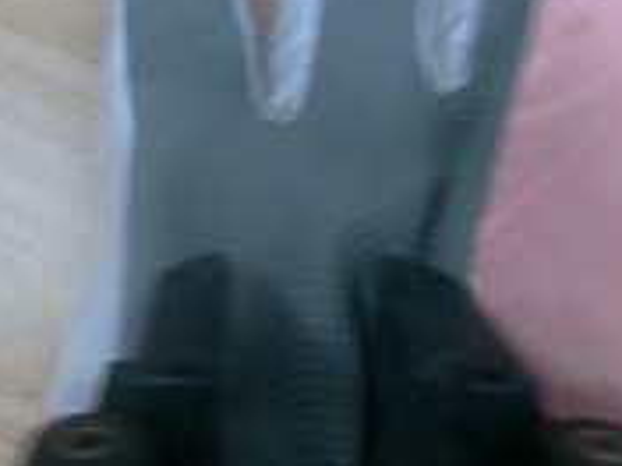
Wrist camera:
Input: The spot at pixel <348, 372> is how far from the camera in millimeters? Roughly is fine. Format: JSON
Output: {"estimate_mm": 96}
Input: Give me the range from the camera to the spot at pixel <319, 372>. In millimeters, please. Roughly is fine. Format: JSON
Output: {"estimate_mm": 96}
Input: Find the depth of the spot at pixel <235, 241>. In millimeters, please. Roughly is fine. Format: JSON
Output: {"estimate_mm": 114}
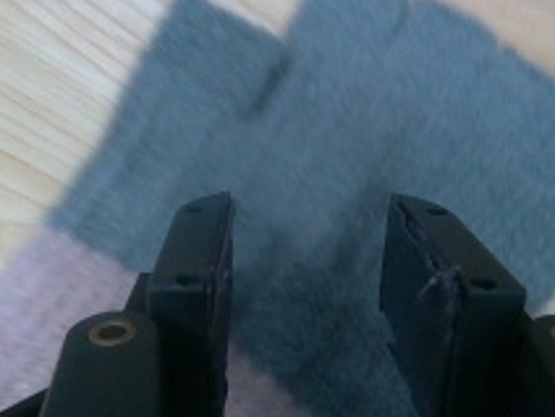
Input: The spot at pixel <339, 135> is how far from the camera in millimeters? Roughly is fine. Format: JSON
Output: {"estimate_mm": 140}
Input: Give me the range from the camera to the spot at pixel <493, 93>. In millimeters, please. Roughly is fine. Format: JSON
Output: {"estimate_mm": 148}
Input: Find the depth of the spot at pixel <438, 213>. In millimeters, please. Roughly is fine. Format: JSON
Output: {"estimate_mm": 97}
